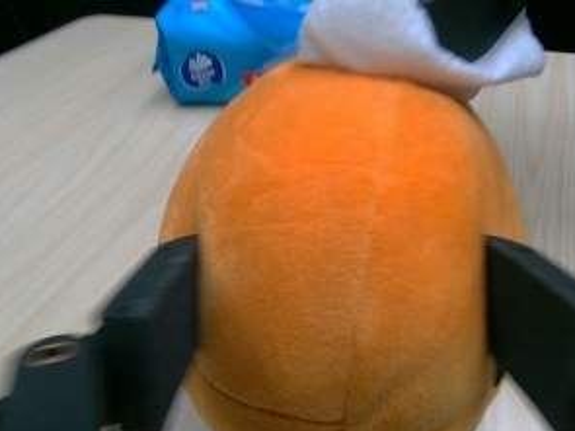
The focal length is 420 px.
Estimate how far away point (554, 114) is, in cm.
31.3
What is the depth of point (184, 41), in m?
0.31
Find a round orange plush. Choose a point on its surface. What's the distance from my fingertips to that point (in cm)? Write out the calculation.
Where the fingertips would meet: at (338, 262), depth ≈ 11.4 cm
Round orange plush: at (344, 192), depth ≈ 7.8 cm
Ahead = object depth − fingertip depth = 7.8 − 11.4 = -3.6 cm
Right of the fingertips ≈ -0.2 cm
Down from the fingertips ≈ -1.5 cm
Distance = √(ahead² + right² + down²) = √((-3.6)² + (-0.2)² + (-1.5)²) = 3.9 cm
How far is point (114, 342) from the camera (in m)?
0.06
